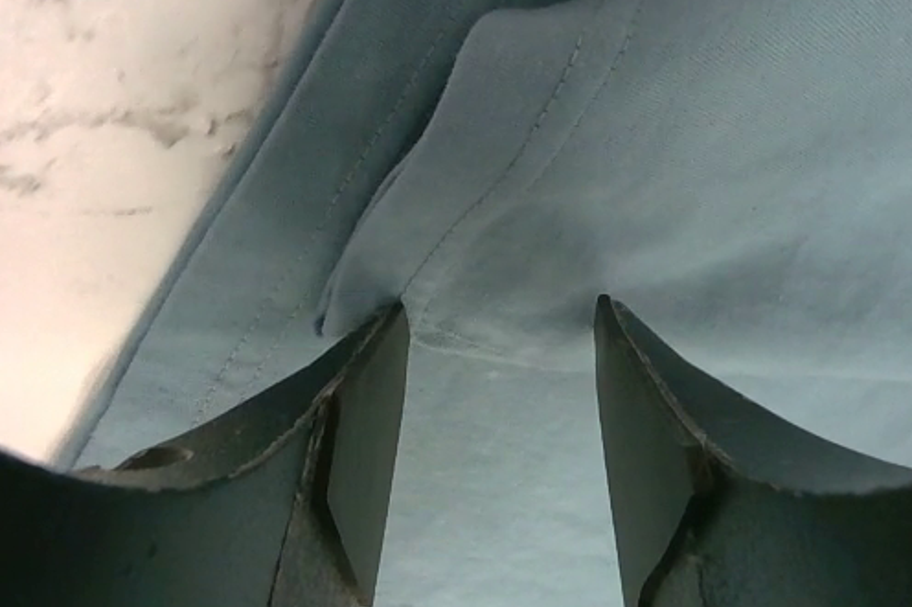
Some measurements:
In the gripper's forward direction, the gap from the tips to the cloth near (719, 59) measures 29mm.
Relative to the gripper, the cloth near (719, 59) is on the right.
